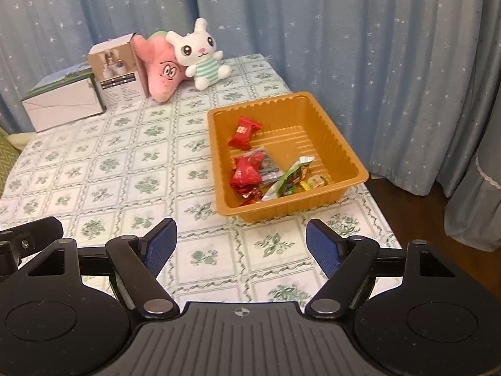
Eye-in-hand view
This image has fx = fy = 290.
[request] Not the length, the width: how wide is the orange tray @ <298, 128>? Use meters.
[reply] 0.215 m.
